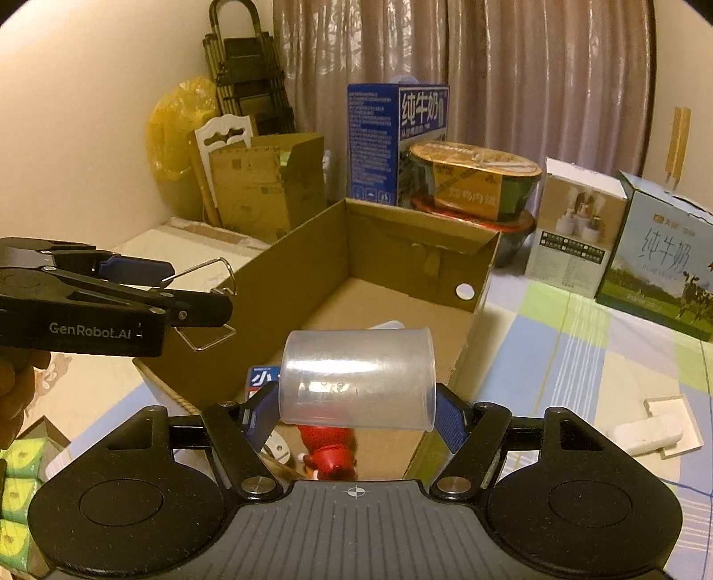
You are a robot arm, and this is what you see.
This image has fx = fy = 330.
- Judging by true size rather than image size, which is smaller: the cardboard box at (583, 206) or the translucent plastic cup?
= translucent plastic cup
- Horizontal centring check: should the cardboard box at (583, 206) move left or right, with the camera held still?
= left
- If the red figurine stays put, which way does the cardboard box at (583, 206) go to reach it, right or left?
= left
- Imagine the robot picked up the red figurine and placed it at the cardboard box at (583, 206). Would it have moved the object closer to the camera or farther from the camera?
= farther
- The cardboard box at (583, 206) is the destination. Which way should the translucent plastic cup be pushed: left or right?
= right
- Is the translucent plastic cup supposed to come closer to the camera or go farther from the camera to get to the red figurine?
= farther
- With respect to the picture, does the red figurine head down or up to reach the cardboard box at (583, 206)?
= up
